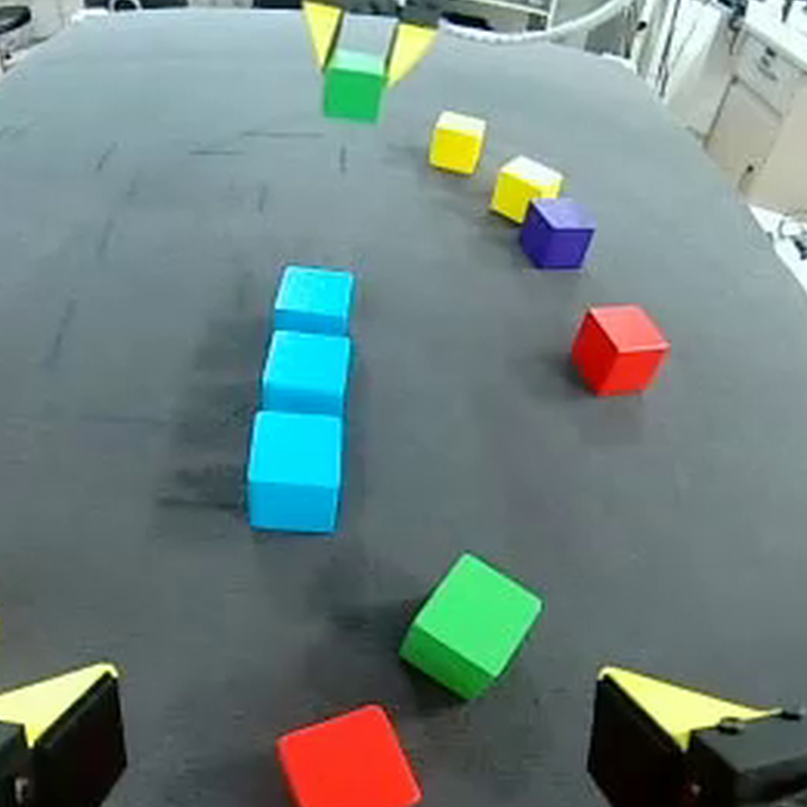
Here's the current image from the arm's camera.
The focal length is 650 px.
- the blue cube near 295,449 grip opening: 0.029 metres
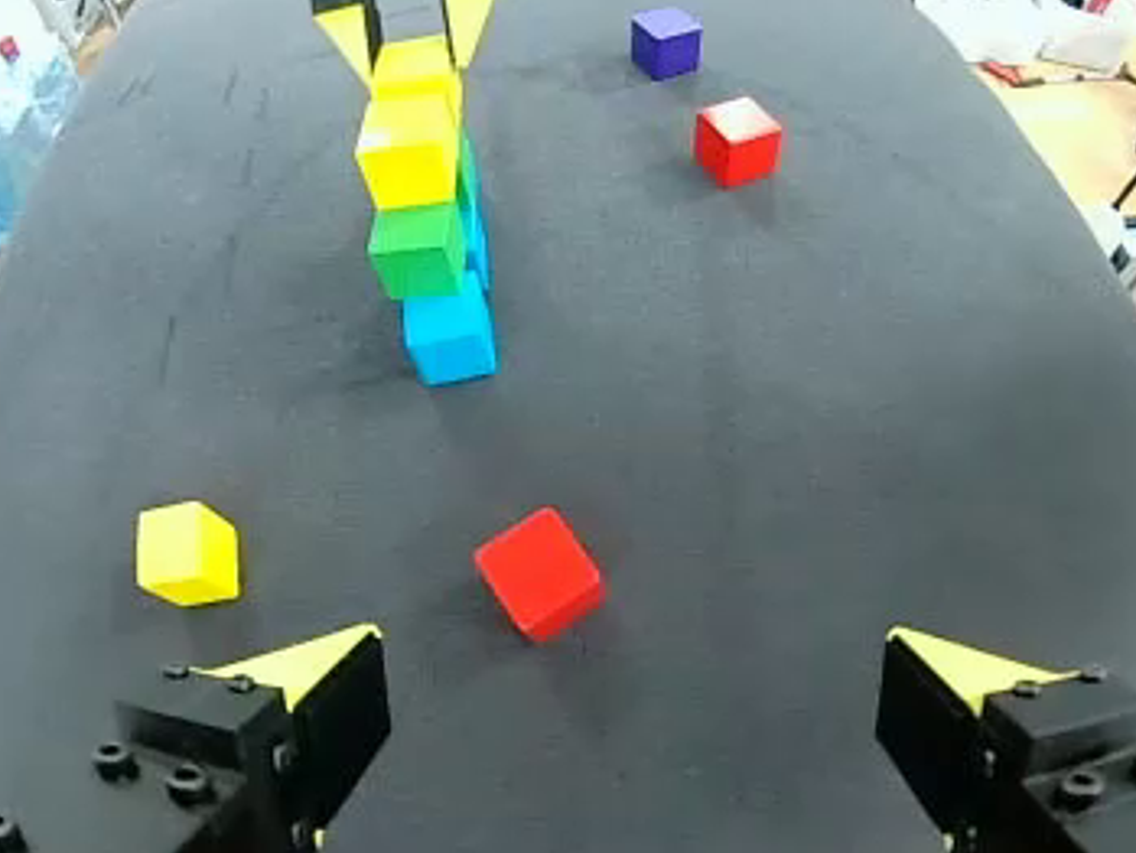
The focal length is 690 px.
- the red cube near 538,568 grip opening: 0.029 metres
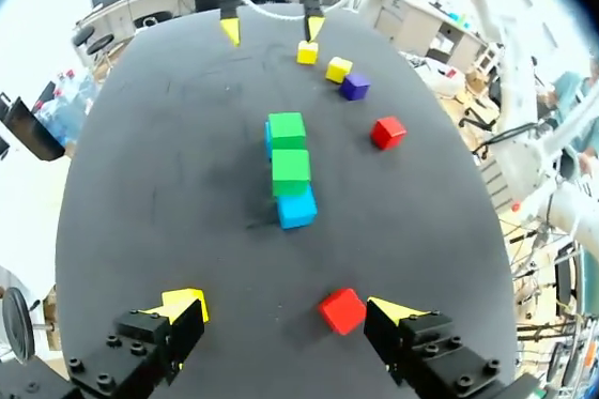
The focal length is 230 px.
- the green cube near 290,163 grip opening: 0.030 metres
